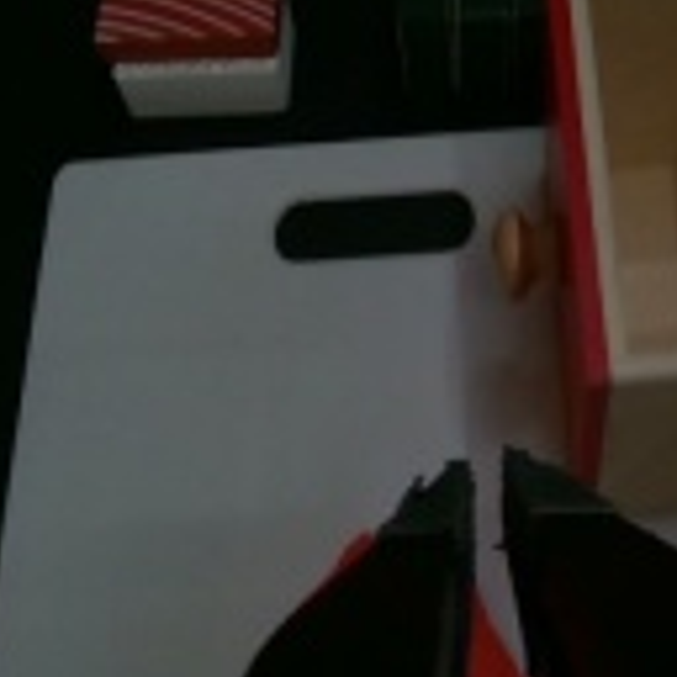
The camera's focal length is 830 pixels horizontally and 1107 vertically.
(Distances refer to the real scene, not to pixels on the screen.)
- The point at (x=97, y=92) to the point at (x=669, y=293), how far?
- 27.1 cm
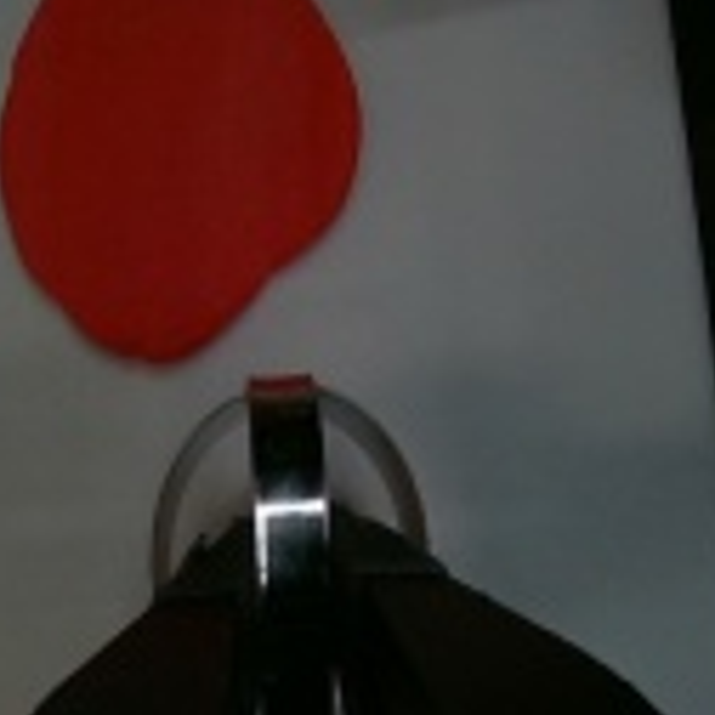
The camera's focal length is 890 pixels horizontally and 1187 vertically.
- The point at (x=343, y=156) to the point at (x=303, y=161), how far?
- 1.0 cm
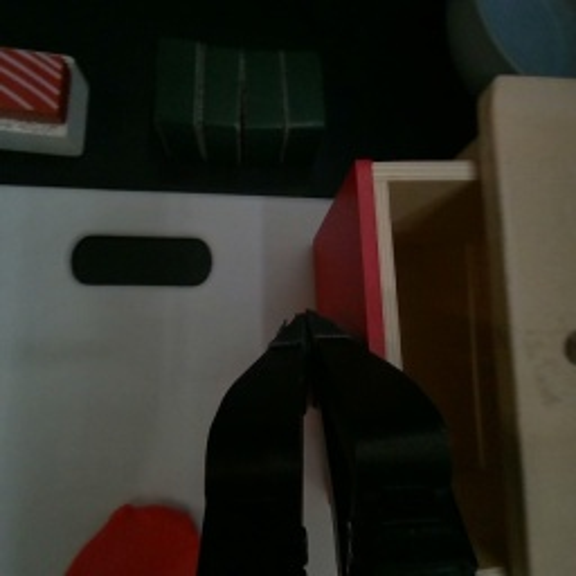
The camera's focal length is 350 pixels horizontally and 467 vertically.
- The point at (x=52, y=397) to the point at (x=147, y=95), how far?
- 16.0 cm
